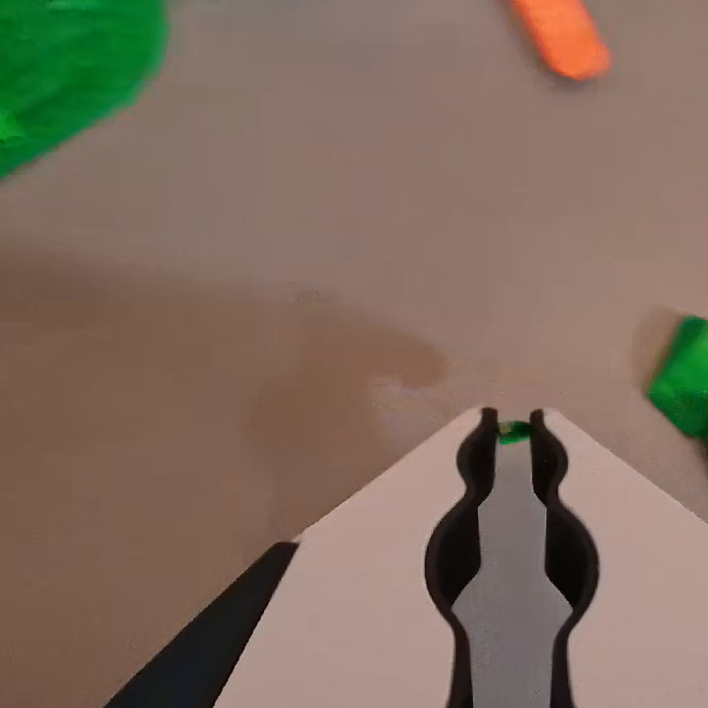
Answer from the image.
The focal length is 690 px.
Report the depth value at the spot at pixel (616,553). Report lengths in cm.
8.5
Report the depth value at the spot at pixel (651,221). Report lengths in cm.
18.6
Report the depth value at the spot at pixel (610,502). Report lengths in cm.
9.6
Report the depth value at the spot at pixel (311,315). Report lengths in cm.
18.9
